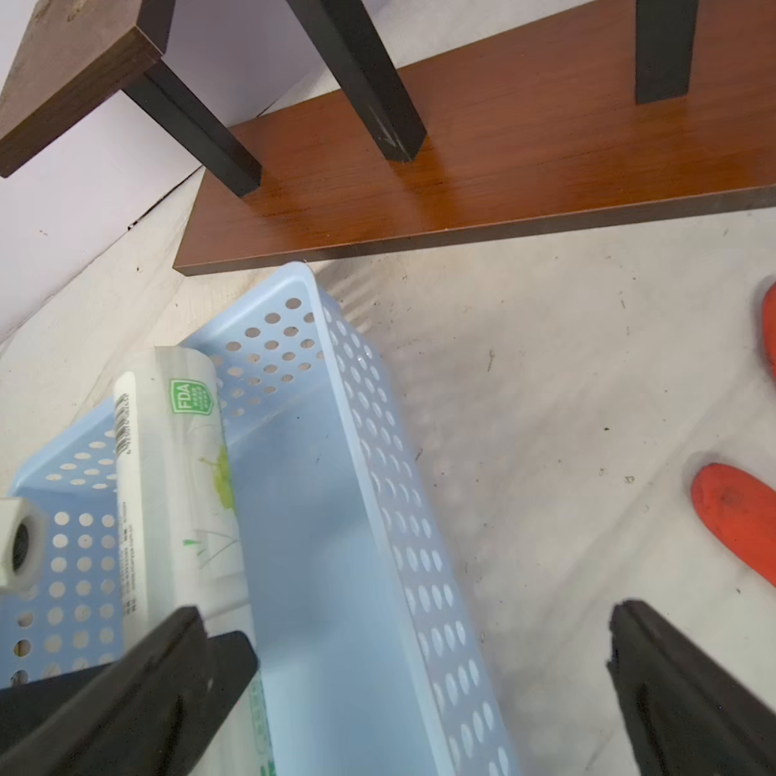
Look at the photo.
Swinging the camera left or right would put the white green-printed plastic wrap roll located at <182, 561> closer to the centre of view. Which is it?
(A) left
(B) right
(A)
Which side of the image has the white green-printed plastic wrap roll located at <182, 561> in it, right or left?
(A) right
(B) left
(B)
